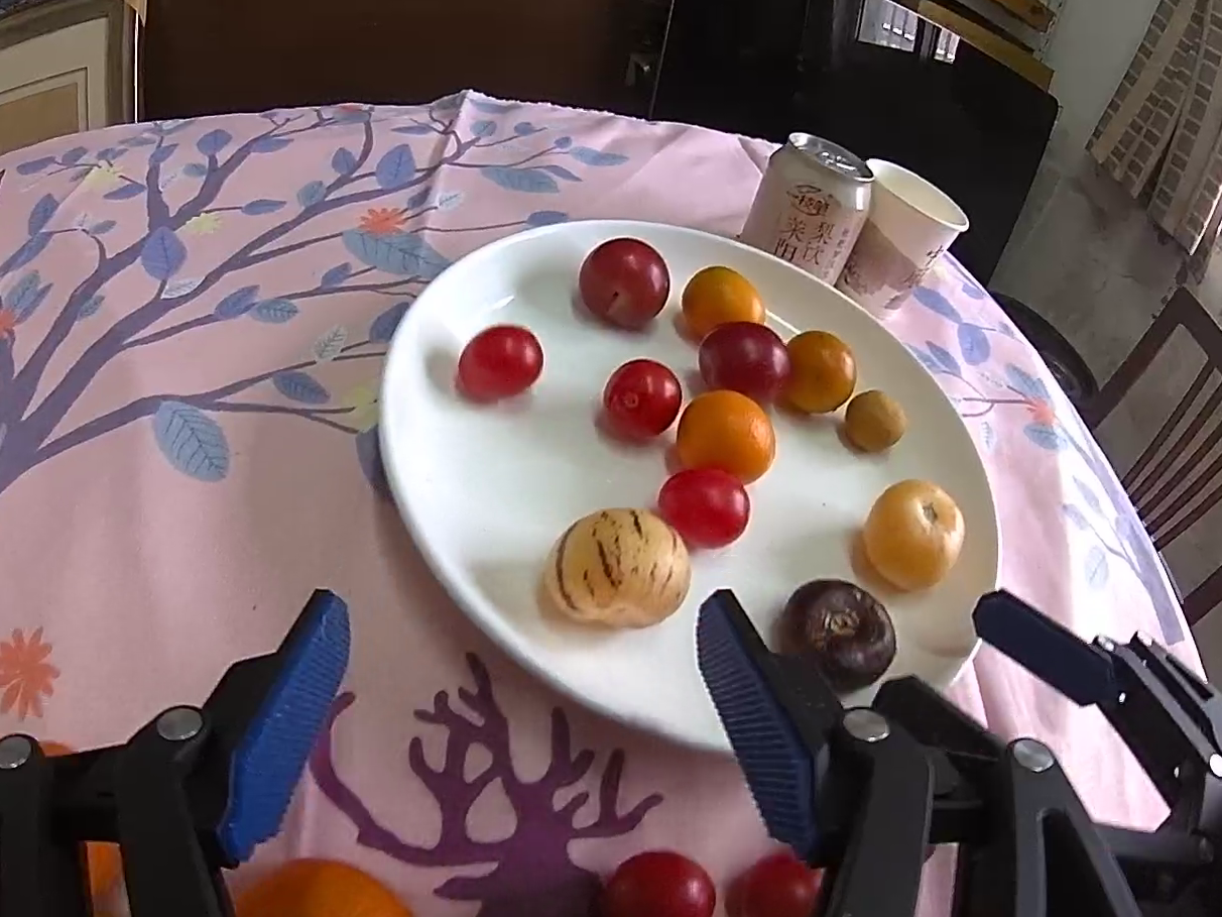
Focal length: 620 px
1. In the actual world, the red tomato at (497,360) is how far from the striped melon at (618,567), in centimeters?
~9.8 cm
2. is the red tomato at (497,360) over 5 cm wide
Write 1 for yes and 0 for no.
0
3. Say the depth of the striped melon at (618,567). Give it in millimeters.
~159 mm
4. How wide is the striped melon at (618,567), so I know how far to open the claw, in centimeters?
~4.1 cm
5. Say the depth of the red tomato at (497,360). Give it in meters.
~0.226 m
